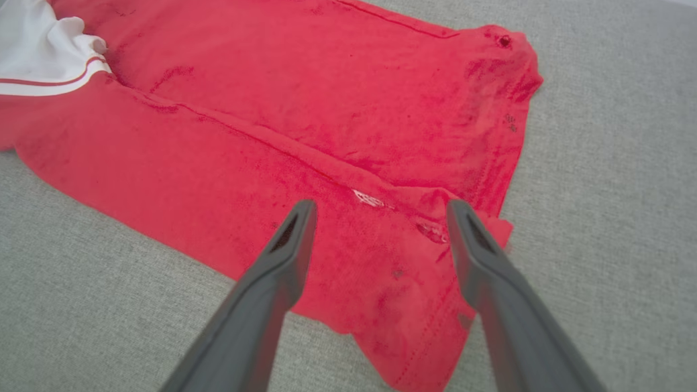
Comparing point x=51, y=177 and point x=411, y=1, the smaller distance from the camera belongs to point x=51, y=177.
In this image, the depth of point x=31, y=12 is roughly 27.4 cm.
The distance from the camera to point x=493, y=176 is 19.0 cm.
The actual distance between point x=411, y=1 and point x=493, y=176 is close to 18.1 cm.
From the lens, point x=323, y=220 is about 19.2 cm away.
The distance between the lens and point x=47, y=214 is 22.2 cm.
